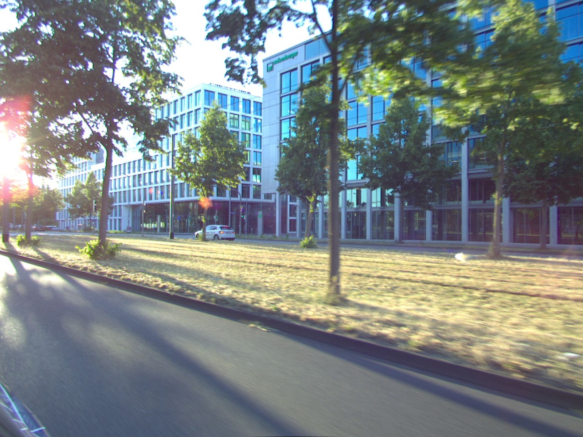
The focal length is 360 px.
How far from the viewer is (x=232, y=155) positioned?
27449 mm

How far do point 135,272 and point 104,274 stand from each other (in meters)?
0.81

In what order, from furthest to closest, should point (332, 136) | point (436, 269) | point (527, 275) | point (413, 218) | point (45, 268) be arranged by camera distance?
point (413, 218) → point (45, 268) → point (436, 269) → point (527, 275) → point (332, 136)

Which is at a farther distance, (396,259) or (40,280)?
(396,259)

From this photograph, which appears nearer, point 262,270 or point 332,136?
point 332,136

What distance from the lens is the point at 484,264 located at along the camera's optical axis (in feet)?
40.8

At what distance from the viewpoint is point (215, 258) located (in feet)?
46.6

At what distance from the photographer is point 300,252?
1849 centimetres

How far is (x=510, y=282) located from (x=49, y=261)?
45.9 feet

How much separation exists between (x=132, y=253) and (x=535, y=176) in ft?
78.9

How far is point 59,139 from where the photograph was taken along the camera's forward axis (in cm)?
2094

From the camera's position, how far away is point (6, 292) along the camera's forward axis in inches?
315

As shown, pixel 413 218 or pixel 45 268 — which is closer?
pixel 45 268

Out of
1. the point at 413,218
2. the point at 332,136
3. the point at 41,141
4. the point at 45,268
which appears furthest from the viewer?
the point at 413,218

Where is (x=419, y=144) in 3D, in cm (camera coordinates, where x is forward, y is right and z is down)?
(2829, 1006, -568)

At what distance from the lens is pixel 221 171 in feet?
90.8

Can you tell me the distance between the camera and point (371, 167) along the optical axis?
30395 millimetres

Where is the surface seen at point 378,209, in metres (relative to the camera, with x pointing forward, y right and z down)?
(45.65, 11.02, -1.10)

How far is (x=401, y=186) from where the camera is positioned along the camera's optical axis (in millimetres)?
30058

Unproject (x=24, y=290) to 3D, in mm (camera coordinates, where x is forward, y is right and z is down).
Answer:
(8167, -5919, 1565)

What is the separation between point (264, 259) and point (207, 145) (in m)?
15.1

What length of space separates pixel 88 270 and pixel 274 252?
9603mm

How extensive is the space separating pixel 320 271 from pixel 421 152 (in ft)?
73.6
